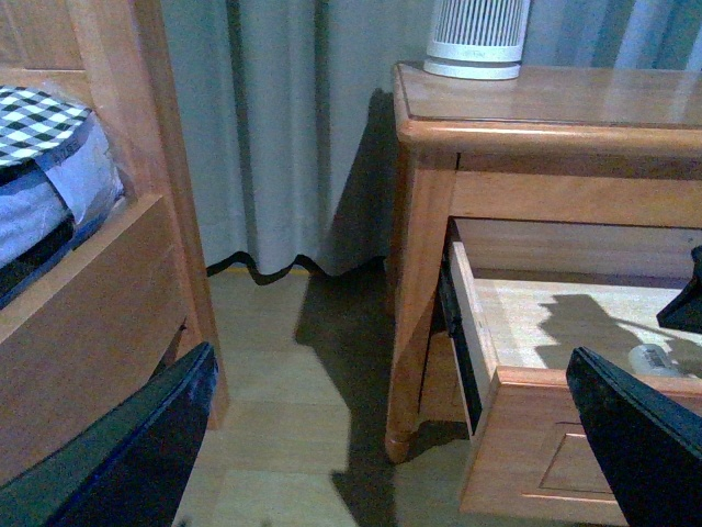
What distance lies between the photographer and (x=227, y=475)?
23.90 inches

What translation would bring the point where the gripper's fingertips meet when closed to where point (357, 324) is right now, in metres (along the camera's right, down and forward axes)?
(0.004, 0.091, 0.800)

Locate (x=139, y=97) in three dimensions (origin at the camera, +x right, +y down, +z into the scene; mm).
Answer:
(-199, -163, 409)

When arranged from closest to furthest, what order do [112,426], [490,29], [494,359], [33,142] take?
[112,426] < [494,359] < [33,142] < [490,29]

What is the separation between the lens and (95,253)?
0.345 meters

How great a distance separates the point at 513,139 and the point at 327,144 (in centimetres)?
53.1

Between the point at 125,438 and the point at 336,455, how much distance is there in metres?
0.621

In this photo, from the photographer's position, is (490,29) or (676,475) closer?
(676,475)

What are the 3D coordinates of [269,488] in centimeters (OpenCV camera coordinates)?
(-11.1, 29.7, 59.3)

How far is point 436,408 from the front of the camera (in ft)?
1.887

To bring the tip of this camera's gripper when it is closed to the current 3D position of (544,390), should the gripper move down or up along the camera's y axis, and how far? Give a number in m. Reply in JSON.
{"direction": "down", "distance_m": 0.043}

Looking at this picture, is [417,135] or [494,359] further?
[417,135]

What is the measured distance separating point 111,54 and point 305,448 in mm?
546

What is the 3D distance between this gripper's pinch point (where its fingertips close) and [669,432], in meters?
0.053

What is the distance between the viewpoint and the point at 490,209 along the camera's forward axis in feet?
1.336

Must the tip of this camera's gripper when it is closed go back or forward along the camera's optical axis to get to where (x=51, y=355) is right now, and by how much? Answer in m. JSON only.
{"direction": "forward", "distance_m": 0.192}

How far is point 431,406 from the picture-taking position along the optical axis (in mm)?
572

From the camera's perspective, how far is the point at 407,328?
1.590ft

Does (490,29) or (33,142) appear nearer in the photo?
(33,142)

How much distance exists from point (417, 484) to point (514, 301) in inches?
12.79

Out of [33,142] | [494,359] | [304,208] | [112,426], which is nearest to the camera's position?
[112,426]

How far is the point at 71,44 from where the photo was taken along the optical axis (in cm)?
40.0

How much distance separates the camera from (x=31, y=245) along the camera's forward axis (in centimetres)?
32.5

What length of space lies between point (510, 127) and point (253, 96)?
1.847 ft

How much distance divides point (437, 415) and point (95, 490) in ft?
1.861

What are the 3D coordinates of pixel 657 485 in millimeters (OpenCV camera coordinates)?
(53, 38, 75)

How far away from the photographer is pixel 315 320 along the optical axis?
2.988 ft
